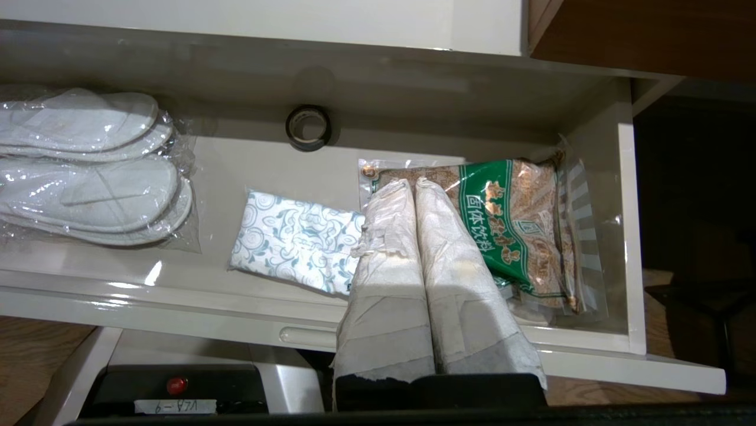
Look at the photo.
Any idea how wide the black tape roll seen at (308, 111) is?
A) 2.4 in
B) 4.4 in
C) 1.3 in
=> A)
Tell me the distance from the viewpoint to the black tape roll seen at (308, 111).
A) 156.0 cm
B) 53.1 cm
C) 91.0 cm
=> B)
